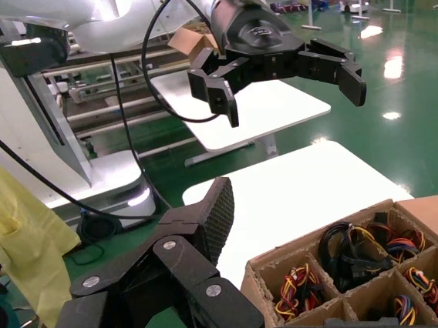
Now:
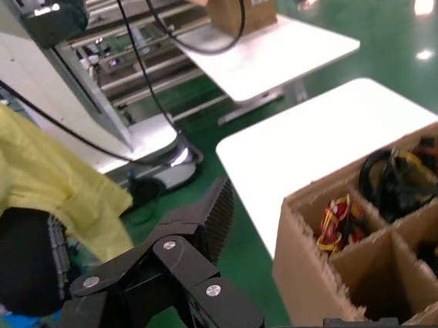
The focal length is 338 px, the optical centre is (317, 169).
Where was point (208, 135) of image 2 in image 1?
[173, 174]
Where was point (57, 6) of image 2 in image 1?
[38, 39]
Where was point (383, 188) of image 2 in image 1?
[339, 258]
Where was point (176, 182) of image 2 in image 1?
[132, 221]
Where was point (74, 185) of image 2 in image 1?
[19, 219]
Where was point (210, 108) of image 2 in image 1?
[178, 148]
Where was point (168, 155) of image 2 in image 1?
[128, 194]
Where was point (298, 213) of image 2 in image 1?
[260, 278]
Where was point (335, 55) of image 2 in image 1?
[306, 114]
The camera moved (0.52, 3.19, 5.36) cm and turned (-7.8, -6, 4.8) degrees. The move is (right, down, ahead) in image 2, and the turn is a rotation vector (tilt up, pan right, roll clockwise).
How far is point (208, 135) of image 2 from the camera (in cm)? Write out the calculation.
Match in image 1: (173, 174)
Lens distortion: small
With the camera's turn undone = (173, 174) rotated by (7.8, 6, -4.8) degrees = (212, 139)
Shift in x = 212 - 208 = 4 px, too small to triangulate
Estimated depth: about 234.3 cm
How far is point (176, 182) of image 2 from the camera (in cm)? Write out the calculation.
Match in image 1: (132, 221)
Lens distortion: small
With the camera's turn undone = (132, 221) rotated by (7.8, 6, -4.8) degrees = (181, 186)
Shift in x = 181 - 176 = 5 px, too small to triangulate
Estimated depth: about 195.4 cm
